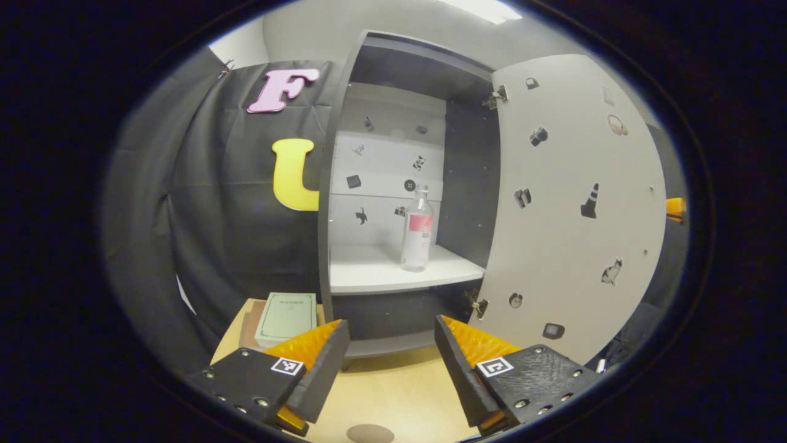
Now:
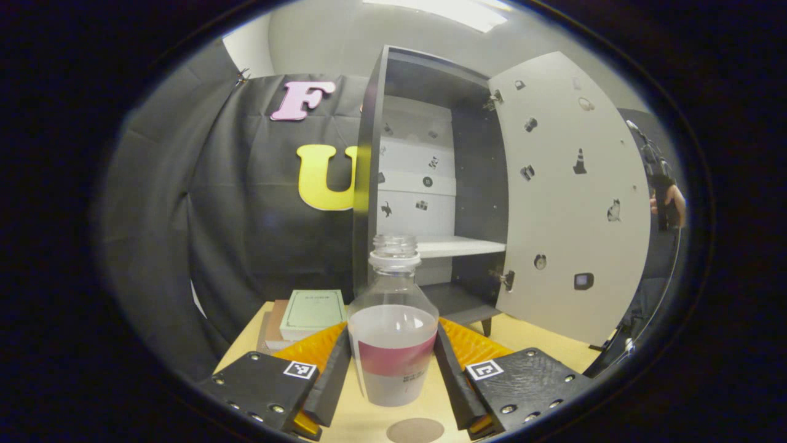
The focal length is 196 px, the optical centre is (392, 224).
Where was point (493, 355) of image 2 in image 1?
on the gripper
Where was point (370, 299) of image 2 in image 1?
moved
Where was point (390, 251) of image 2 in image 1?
moved
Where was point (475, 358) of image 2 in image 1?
on the gripper
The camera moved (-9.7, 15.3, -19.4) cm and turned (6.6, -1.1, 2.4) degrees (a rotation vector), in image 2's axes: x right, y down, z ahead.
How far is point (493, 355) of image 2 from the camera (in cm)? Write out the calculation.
In image 1: it moves with the camera, so can't triangulate
Depth ≈ 7.8 cm
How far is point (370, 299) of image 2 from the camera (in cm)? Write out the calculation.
In image 1: it moved, so can't triangulate
Depth ≈ 11.2 cm
